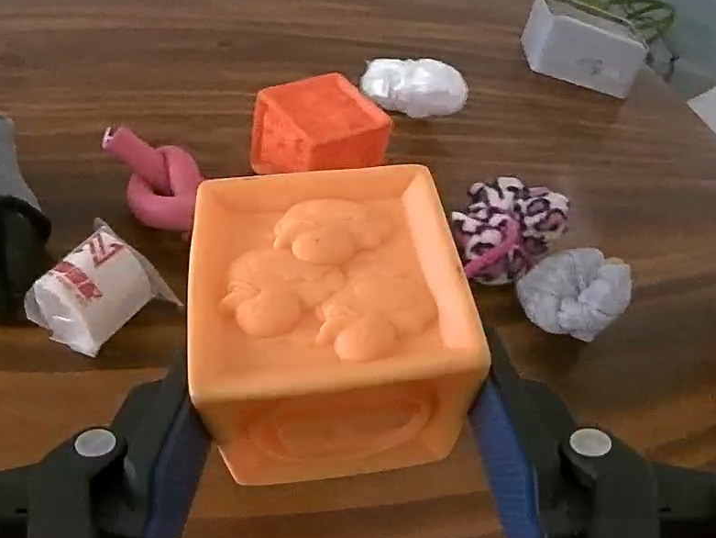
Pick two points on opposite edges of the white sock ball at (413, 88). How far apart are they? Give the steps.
True size ≈ 4.0 cm
Edges: (413, 59), (413, 117)
Size in pixels = 117 − 59 = 58 px
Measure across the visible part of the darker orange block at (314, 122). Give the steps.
True size ≈ 7.5 cm
Edges: (252, 127), (391, 117)
Size in pixels = √((391 − 252)² + (127 − 117)²) = 139 px
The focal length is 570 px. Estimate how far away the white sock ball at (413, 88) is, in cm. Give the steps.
Distance from the camera = focal length × true size ÷ size in pixels = 570 × 4.0 ÷ 58 = 39.3 cm
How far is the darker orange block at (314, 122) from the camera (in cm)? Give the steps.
Distance from the camera = focal length × true size ÷ size in pixels = 570 × 7.5 ÷ 139 = 30.8 cm
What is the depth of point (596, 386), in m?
0.246
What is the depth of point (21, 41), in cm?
39.3
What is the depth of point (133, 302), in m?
0.215
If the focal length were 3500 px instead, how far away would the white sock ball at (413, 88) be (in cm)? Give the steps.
Distance from the camera = focal length × true size ÷ size in pixels = 3500 × 4.0 ÷ 58 = 241.4 cm
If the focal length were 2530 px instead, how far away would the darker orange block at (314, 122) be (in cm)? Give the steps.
Distance from the camera = focal length × true size ÷ size in pixels = 2530 × 7.5 ÷ 139 = 136.5 cm
